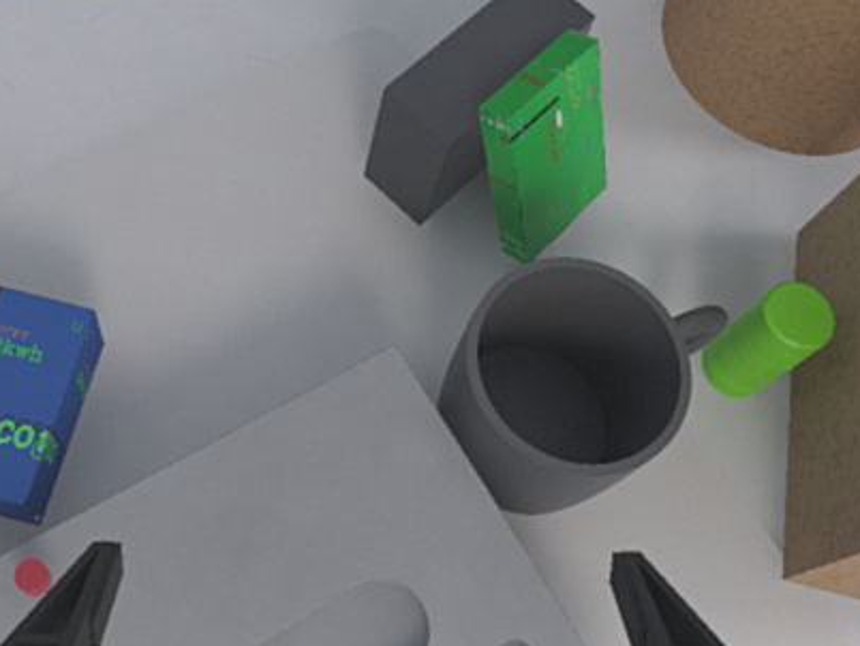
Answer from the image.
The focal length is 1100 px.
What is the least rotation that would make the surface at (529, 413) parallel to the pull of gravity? 90°.
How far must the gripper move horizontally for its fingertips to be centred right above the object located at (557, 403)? 15.0 cm.
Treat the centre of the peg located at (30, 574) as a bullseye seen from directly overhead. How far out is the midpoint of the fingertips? 9.0 cm.
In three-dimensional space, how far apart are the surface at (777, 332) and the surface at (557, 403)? 9.6 cm.
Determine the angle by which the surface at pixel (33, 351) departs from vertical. 90°.
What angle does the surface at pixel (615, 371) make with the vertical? 3°.
